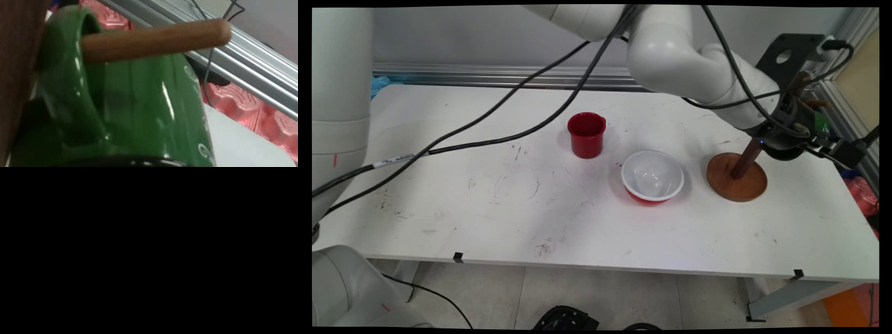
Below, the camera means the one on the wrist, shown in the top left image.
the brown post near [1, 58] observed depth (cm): 12.8
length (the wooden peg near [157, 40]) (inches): 1.8
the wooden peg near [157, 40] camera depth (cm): 13.7
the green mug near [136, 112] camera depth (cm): 15.0
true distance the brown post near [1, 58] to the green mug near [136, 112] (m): 0.044
